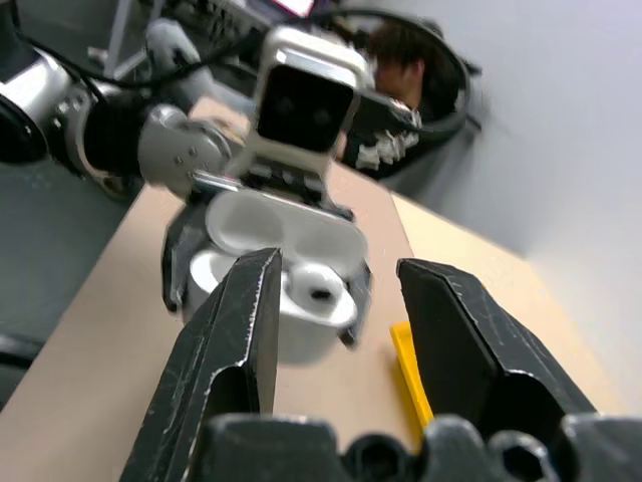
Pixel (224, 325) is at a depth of 2.6 in.
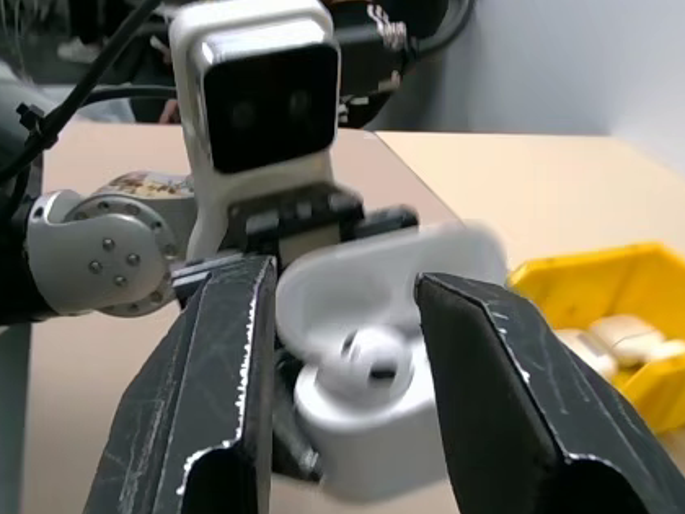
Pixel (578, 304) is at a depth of 18.4 in.
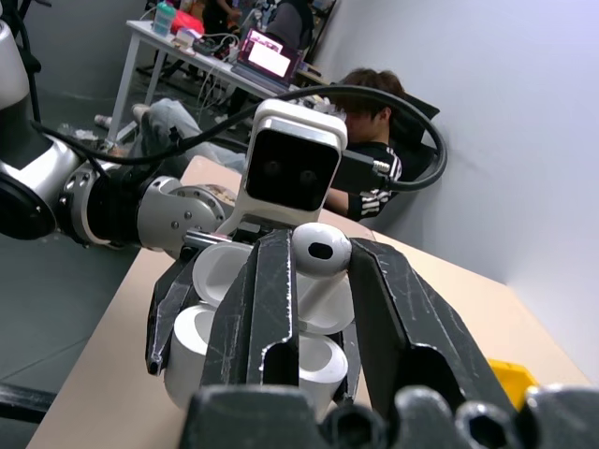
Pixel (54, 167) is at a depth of 10.2 in.
